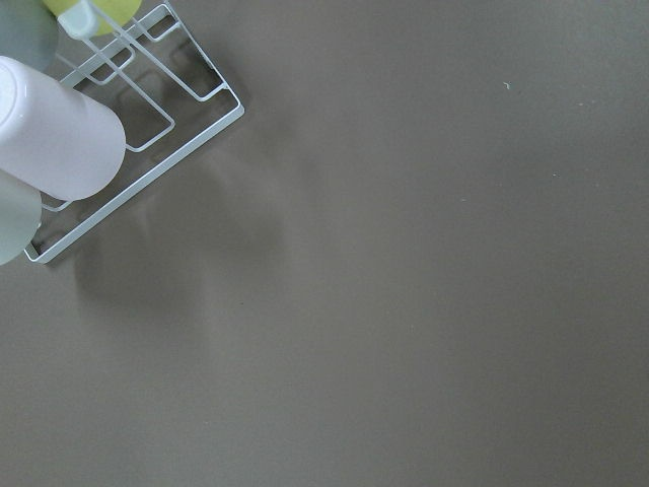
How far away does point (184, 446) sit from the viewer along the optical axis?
14.98 inches

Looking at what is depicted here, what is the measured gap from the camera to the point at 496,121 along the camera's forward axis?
0.393 metres

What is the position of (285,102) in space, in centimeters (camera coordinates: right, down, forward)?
(-3.5, -12.7, 42.0)

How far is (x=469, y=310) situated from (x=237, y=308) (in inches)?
7.37

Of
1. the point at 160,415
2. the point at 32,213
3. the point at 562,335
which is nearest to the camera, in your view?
the point at 32,213

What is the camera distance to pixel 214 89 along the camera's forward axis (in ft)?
1.375

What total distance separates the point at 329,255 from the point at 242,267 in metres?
0.074

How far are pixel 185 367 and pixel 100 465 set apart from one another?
10.5cm

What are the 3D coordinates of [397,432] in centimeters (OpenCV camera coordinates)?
(5.5, 14.3, 36.2)

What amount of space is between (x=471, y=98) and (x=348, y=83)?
106mm

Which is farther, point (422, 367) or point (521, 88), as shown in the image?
point (521, 88)

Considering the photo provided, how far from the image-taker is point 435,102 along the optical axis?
0.403 metres

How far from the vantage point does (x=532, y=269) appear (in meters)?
0.370

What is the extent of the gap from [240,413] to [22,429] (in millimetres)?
192

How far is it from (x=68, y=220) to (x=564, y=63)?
452 millimetres

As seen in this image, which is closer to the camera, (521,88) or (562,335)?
(562,335)

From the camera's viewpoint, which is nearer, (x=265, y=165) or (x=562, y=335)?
(x=562, y=335)

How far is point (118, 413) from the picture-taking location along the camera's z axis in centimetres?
39.2

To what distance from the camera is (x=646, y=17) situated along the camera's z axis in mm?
392

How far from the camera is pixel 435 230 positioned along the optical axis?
384 mm

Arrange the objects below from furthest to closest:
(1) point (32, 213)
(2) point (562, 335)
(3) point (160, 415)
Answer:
(3) point (160, 415)
(2) point (562, 335)
(1) point (32, 213)

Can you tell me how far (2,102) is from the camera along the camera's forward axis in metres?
0.259

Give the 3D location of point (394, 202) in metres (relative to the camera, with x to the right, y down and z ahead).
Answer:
(0.058, -0.036, 0.392)
